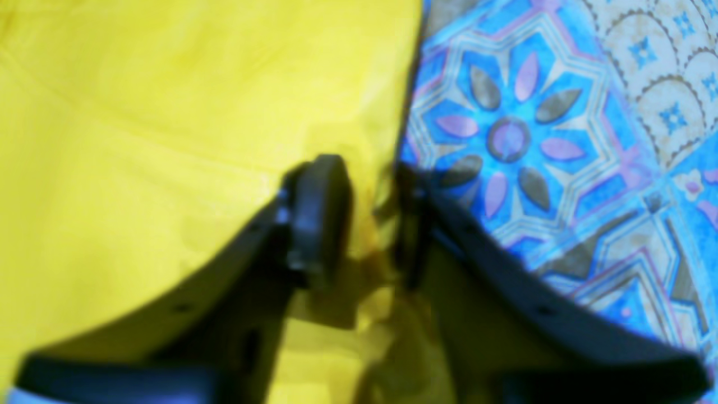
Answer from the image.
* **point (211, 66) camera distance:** 0.13 m
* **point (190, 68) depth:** 0.13 m
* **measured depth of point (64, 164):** 0.13 m
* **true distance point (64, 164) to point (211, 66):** 0.08 m
